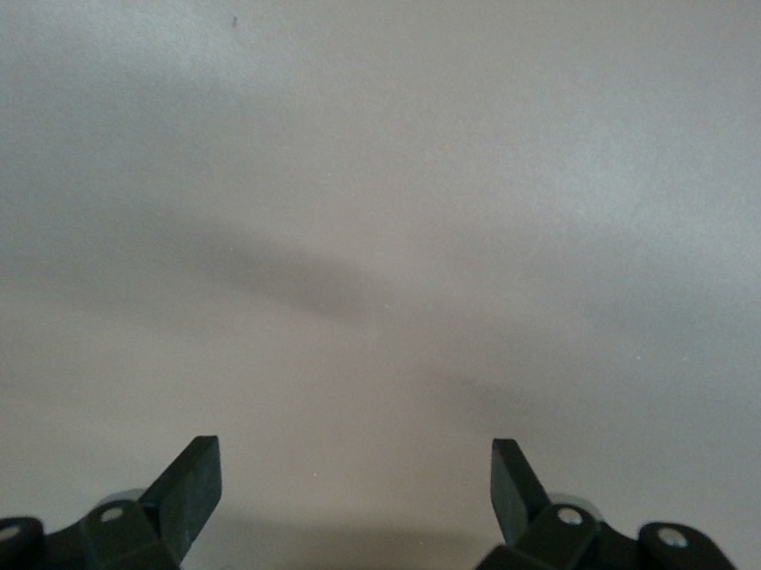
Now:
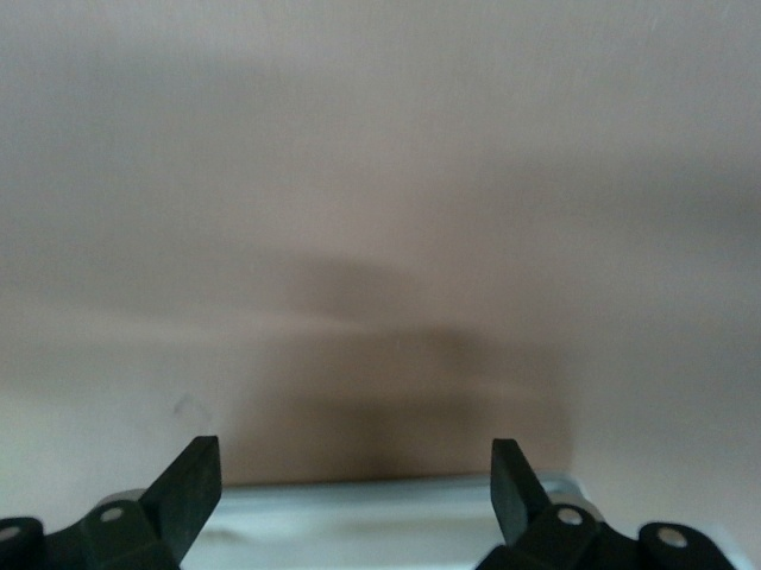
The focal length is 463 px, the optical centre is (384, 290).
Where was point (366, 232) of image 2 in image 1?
[413, 463]
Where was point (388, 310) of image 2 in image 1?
[418, 519]
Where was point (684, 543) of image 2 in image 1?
on the gripper
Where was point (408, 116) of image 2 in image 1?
[460, 392]
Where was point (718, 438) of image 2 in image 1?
out of view
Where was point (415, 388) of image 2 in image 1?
out of view
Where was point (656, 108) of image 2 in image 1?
[635, 410]
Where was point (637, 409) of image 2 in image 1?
out of view
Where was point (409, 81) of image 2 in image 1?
[465, 371]
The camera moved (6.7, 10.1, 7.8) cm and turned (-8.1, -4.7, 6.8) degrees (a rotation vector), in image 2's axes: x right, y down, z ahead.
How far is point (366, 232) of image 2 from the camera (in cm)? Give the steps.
In image 1: (413, 463)
Lens distortion: small
With the camera's turn undone = (413, 463) rotated by (8.1, 4.7, -6.8) degrees = (465, 386)
Shift in y = 386 − 232 = 154 px
Pixels from centre = 386 − 290 = 96 px
Depth = (focal length × move down − pixels from centre × move ahead) ÷ shift = (463 × 10.1 − 96 × 7.8) ÷ 154 = (4676.3 − 748.8) ÷ 154 = 3927.5 ÷ 154 = 25.5 cm
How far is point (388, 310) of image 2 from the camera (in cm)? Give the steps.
In image 1: (418, 519)
Lens distortion: small
With the camera's turn undone = (418, 519) rotated by (8.1, 4.7, -6.8) degrees = (476, 437)
Shift in y = 437 − 310 = 127 px
Pixels from centre = 437 − 290 = 147 px
Depth = (focal length × move down − pixels from centre × move ahead) ÷ shift = (463 × 10.1 − 147 × 7.8) ÷ 127 = (4676.3 − 1146.6) ÷ 127 = 3529.7 ÷ 127 = 27.8 cm
